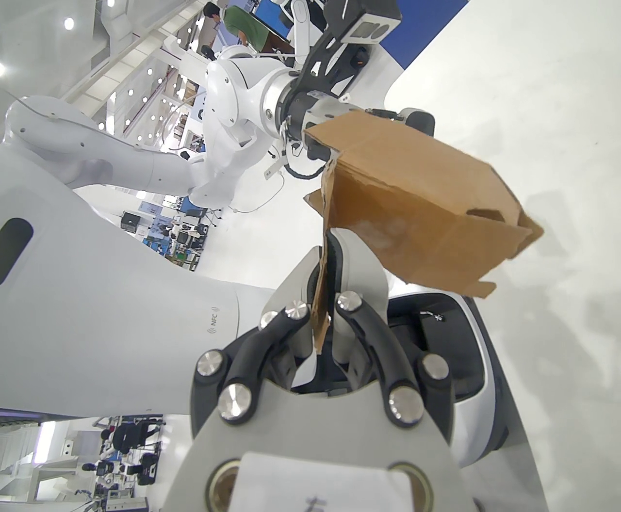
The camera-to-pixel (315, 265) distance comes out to 110mm.
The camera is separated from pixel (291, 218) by 2586mm.
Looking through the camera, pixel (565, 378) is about 207mm away.
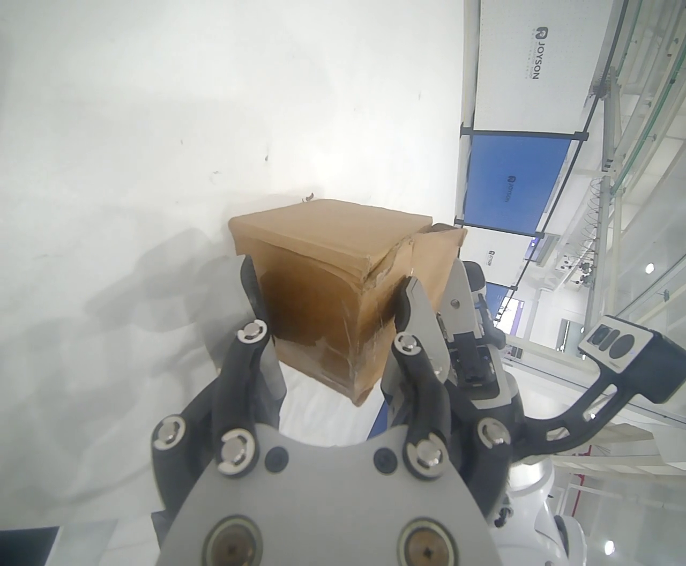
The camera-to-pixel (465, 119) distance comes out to 2740mm.
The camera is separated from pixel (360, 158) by 215mm.
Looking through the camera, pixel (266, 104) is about 128mm away.
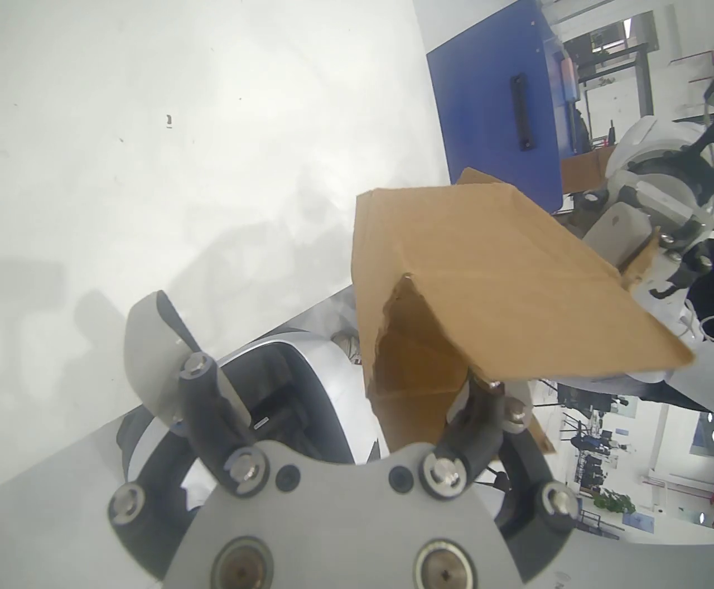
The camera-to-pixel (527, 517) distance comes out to 61mm.
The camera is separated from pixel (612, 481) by 4043mm.
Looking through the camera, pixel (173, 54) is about 217mm away.
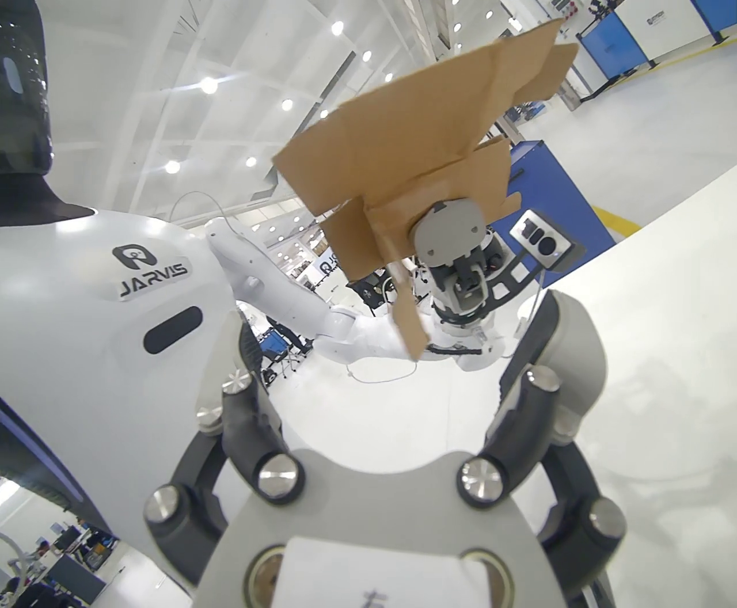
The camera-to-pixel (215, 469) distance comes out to 75mm.
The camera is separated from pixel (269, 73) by 4363mm.
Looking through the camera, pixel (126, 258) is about 239mm away.
